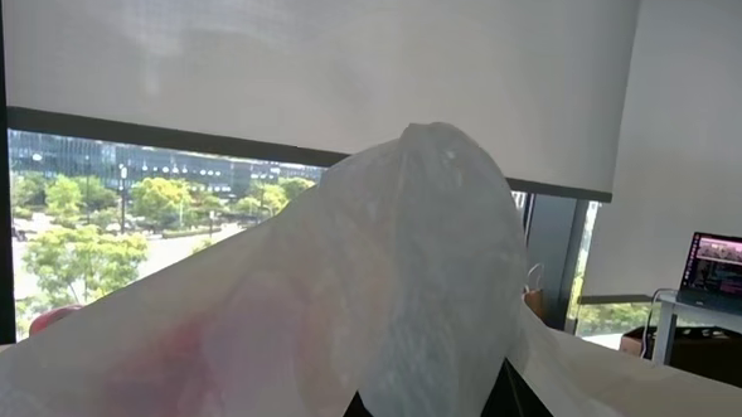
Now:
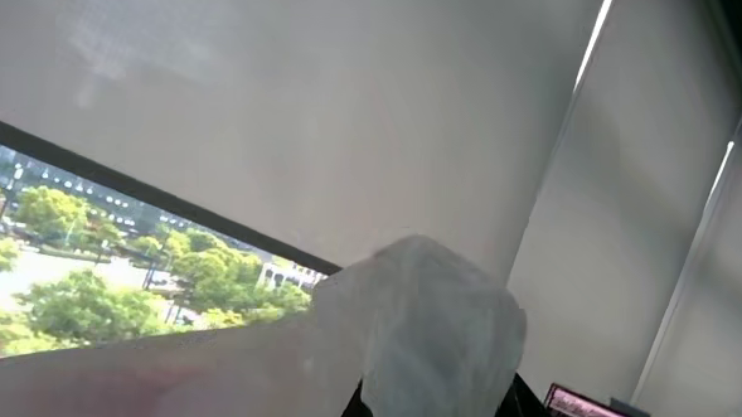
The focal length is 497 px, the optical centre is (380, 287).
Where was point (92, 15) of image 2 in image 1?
out of view
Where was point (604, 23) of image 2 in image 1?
out of view
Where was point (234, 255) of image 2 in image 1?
hidden
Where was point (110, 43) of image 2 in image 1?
[154, 18]
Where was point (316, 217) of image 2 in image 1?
[398, 127]
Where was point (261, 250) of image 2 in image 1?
hidden
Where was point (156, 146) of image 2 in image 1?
[227, 106]
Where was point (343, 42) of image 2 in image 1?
out of view
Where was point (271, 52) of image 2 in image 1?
out of view
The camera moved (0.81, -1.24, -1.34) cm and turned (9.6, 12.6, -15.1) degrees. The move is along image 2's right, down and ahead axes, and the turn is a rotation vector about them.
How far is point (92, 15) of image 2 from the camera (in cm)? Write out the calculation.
In image 1: out of view, so can't triangulate
Estimated depth ~ 67.1 cm
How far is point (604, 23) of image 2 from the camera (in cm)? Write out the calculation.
In image 1: out of view, so can't triangulate
Estimated depth ~ 142.8 cm
